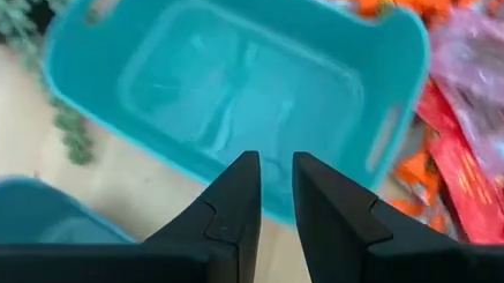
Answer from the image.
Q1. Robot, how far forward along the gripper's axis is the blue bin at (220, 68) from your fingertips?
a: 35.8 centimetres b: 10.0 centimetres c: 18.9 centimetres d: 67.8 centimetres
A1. c

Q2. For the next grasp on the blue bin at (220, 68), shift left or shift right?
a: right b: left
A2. b

